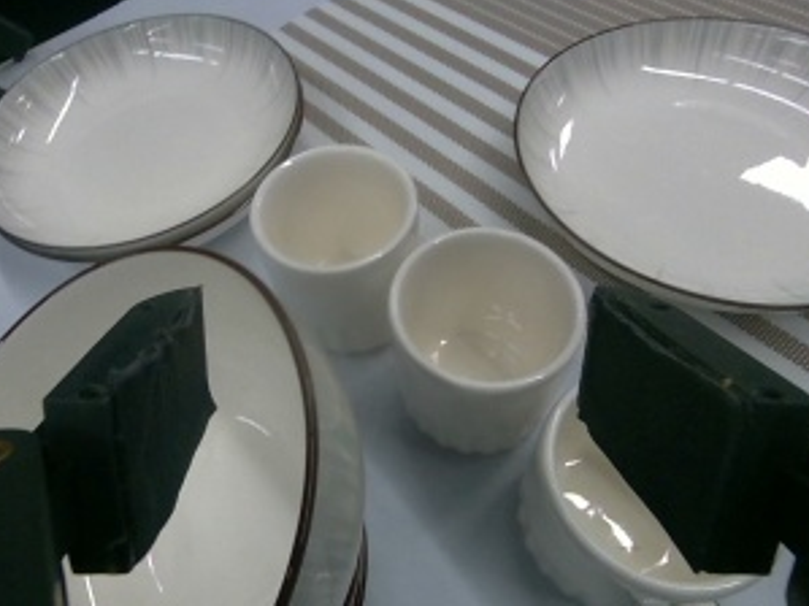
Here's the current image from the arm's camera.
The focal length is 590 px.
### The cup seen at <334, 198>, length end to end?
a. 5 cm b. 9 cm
b

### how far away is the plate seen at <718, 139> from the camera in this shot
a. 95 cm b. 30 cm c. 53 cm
b

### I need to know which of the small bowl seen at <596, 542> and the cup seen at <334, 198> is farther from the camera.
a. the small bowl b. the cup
b

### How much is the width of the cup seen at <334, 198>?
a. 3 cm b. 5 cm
b

